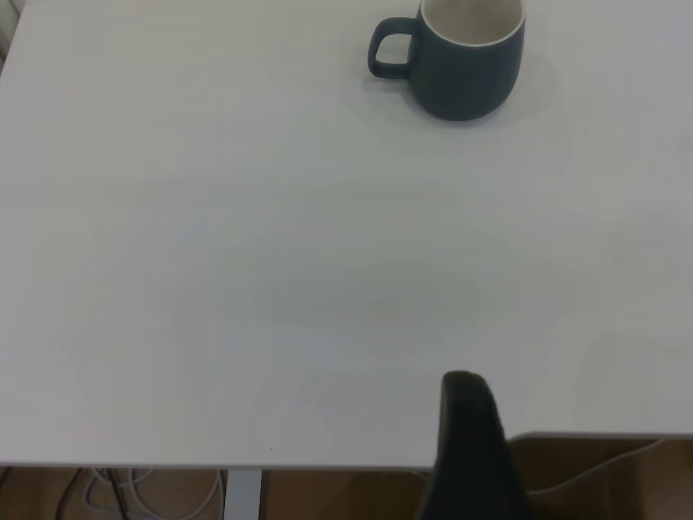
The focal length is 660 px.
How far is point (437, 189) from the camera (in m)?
0.530
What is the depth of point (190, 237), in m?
0.515
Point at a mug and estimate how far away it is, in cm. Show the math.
Position in the image: (460, 69)
Edges: (368, 60), (520, 60)
Span in pixels = 520 - 368 = 152 px
Actual span ≈ 12.5 cm
Distance from the camera = focal length · actual span / span in pixels = 660 · 12.5 / 152 = 54.3 cm
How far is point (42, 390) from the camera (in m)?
0.465
